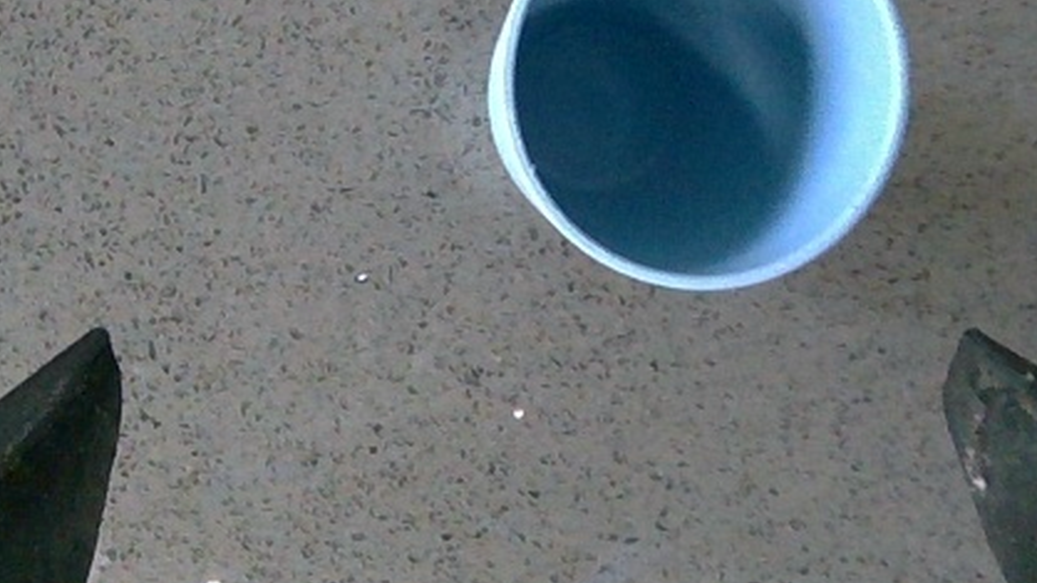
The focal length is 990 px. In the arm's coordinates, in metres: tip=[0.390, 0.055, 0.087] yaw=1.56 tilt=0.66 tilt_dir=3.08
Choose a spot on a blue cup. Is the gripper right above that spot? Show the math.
Blue cup: at (698, 83)
Going straight down, the gripper lands at: (424, 320)
Gap right in the picture ≈ 0.072 m
Gap up in the picture ≈ 0.066 m
Picture right, in the arm's axes = (cos(yaw), sin(yaw)) = (cos(1.56), sin(1.56)) = (0.011, 1.000)
Picture up, in the arm's axes = (-sin(yaw), cos(yaw)) = (-1.000, 0.011)
Move = gap right × picture right + gap up × picture up = 0.072 × (0.011, 1.000) + 0.066 × (-1.000, 0.011) = (-0.065, 0.073) m
Goal = tip + move = (0.390, 0.055) + (-0.065, 0.073) = (0.325, 0.128) m
Length of the move = √((-0.065)² + 0.073²) = 0.098 m
Lined up (within 0.02 m)? 0.098 ≥ 0.02, so no
